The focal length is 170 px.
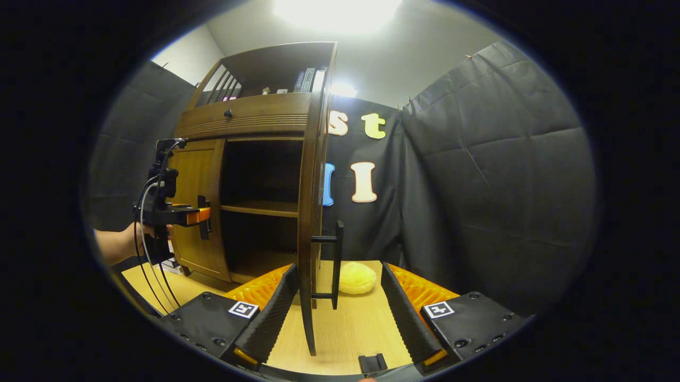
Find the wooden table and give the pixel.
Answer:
[356,331]

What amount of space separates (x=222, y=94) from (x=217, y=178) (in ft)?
2.022

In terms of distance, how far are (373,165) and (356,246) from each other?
655mm

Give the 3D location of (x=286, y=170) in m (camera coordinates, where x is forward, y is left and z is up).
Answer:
(0.766, 0.261, 0.130)

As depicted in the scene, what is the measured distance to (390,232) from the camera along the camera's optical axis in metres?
1.135

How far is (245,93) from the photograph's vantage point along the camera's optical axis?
71.6 cm

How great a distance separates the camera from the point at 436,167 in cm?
81.2

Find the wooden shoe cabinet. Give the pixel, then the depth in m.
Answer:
(249,119), 0.381 m

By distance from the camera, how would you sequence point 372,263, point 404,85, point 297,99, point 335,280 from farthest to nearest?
point 404,85 > point 372,263 > point 297,99 > point 335,280

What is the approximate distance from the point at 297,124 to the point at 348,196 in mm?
774

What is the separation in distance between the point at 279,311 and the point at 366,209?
108.4cm

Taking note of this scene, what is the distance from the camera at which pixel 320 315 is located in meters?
0.417

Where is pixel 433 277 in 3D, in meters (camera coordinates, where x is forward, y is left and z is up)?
(0.728, -0.496, -0.509)

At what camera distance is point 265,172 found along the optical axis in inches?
29.75

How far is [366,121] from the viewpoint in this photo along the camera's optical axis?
122.6 centimetres

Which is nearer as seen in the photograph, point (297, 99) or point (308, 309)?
point (308, 309)

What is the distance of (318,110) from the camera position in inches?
5.47

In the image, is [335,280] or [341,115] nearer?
[335,280]

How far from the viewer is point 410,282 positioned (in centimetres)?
10.3
